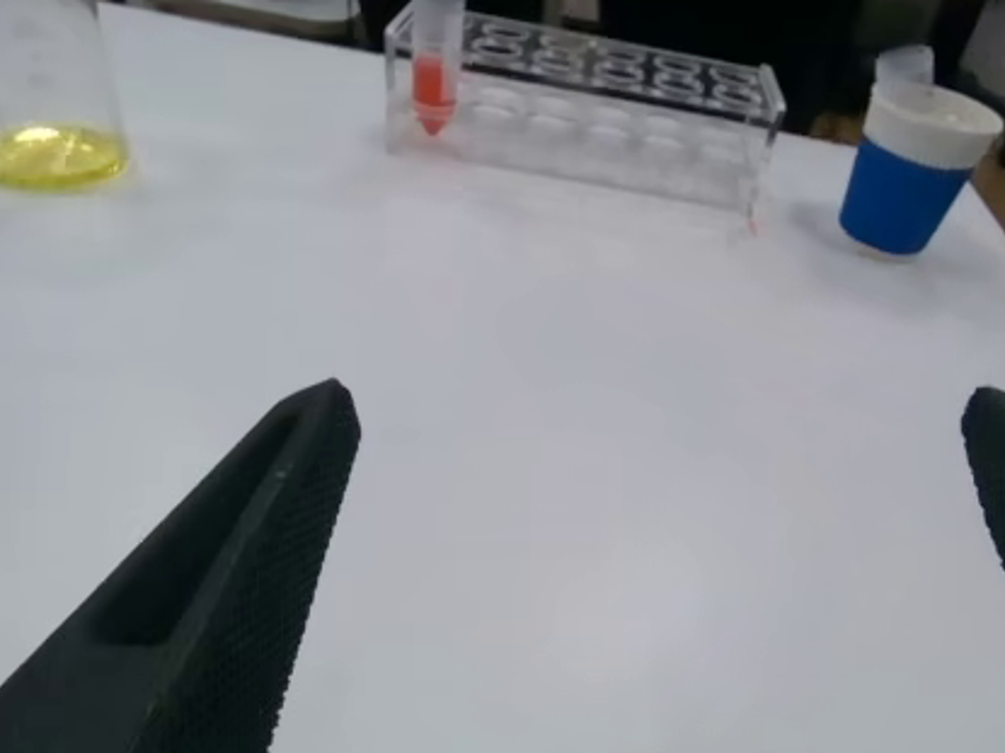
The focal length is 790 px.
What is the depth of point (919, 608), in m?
0.298
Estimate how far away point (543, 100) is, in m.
0.497
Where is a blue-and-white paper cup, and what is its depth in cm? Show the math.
Position in the image: (933, 129)
Opposite edges: (898, 256), (942, 90)
Size in pixels = √((942 − 898)² + (256 − 90)²) = 172 px
True size ≈ 10.2 cm
Depth = focal length × true size / size in pixels = 790 × 10.2 / 172 = 46.8 cm
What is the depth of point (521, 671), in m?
0.251
